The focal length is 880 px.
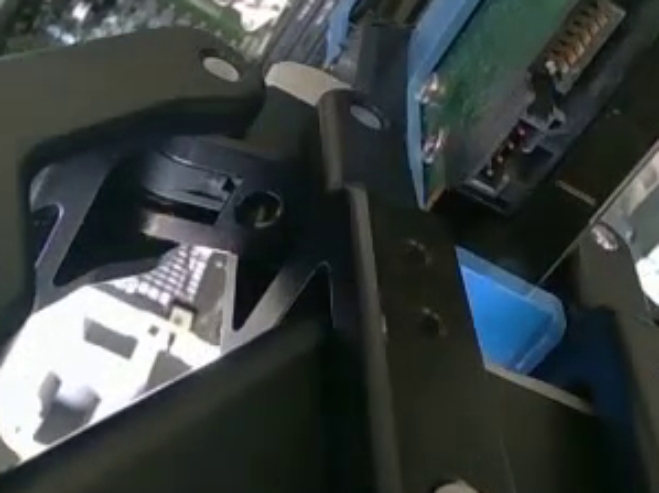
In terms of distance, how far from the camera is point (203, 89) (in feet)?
0.336

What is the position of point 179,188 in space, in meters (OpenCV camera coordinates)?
(-0.017, -0.007, 0.105)

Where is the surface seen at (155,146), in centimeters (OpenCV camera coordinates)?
(-1.9, -1.1, 9.9)

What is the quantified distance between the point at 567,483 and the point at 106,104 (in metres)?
0.060

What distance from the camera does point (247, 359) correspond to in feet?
0.273

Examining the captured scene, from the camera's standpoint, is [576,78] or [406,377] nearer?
[406,377]

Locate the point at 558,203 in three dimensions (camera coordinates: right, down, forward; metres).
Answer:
(0.031, -0.006, 0.116)

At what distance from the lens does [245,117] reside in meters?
0.107

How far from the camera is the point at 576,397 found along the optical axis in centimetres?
10.4

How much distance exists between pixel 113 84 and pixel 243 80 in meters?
0.019

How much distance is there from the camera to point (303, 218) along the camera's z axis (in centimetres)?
10.9

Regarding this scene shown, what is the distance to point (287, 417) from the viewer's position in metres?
0.080

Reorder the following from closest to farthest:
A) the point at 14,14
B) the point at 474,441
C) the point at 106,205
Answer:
the point at 474,441, the point at 106,205, the point at 14,14

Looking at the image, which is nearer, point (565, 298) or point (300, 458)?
point (300, 458)

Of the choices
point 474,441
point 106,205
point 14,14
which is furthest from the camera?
point 14,14

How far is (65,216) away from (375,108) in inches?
1.77

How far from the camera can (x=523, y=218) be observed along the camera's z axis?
4.65 inches

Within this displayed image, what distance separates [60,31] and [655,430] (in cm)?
51.2

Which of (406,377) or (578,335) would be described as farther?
(578,335)

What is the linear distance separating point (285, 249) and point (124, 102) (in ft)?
0.094

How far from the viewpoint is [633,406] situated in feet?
0.296

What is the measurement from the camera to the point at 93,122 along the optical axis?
89mm
